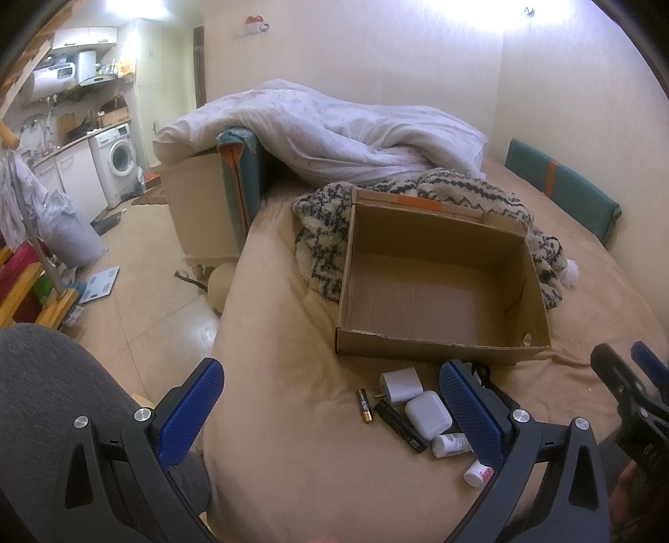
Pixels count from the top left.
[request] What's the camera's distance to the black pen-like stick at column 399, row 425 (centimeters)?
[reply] 25.2
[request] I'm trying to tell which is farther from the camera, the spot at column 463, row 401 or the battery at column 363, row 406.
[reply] battery at column 363, row 406
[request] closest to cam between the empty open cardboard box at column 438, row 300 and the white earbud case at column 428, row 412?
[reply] white earbud case
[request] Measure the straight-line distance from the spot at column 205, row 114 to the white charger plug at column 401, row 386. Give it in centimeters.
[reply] 90.1
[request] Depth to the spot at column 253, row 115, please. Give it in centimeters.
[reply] 49.5
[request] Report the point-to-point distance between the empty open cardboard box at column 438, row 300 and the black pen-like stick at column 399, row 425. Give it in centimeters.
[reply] 20.9
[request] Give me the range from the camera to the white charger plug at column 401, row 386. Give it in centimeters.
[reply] 27.8
